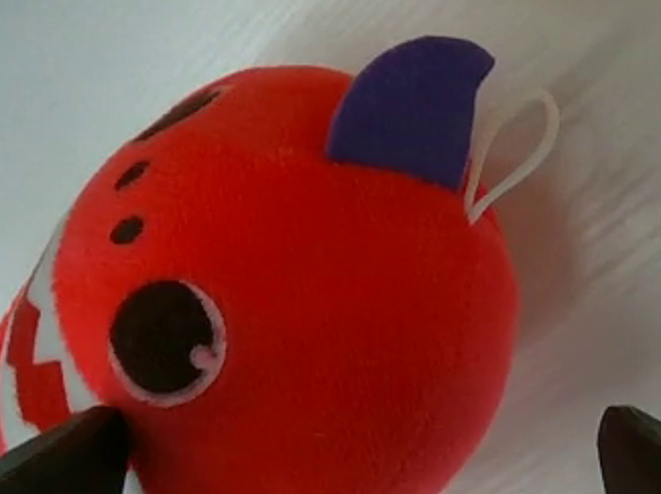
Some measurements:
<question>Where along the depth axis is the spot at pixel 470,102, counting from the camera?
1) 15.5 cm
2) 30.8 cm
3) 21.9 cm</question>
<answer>1</answer>
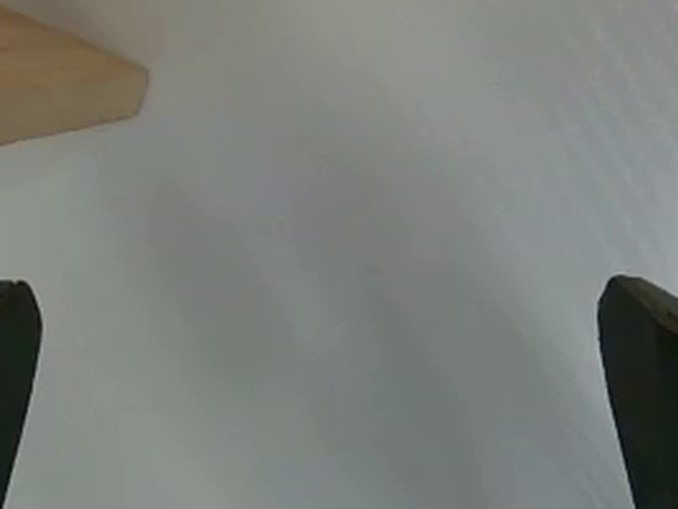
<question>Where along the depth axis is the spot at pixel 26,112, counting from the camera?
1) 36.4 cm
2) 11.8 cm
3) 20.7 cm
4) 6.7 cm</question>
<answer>3</answer>
